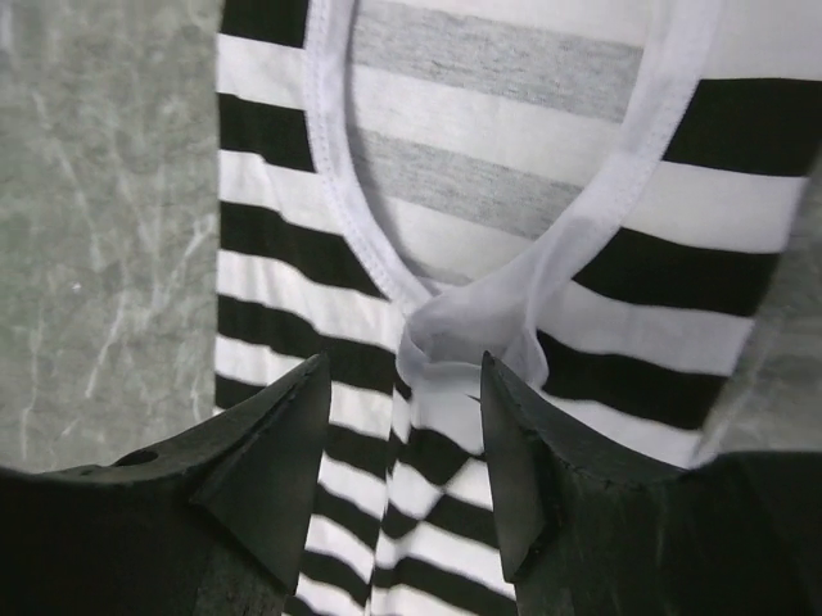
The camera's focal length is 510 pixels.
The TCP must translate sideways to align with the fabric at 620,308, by 0.07 meters right.
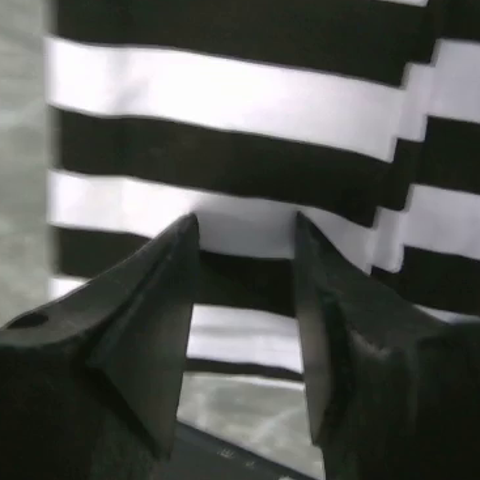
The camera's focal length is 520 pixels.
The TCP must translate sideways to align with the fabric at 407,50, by 0.04 meters right.
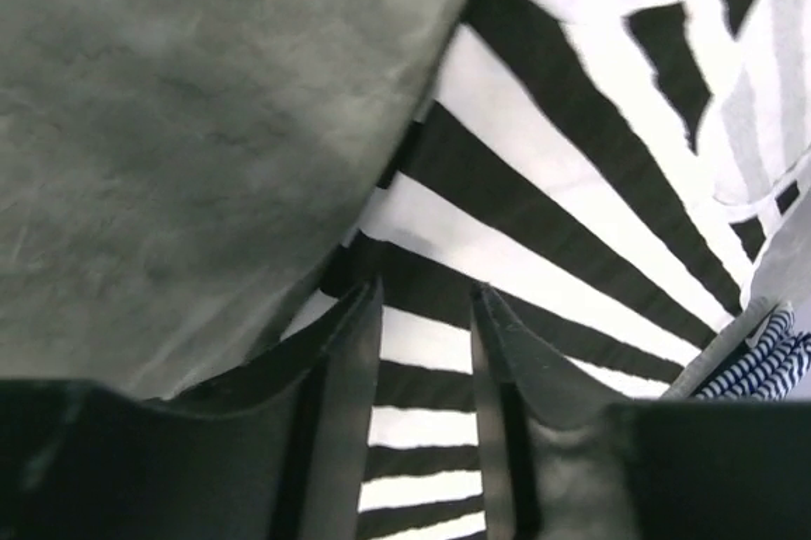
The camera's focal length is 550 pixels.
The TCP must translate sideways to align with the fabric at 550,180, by 0.04 meters right.
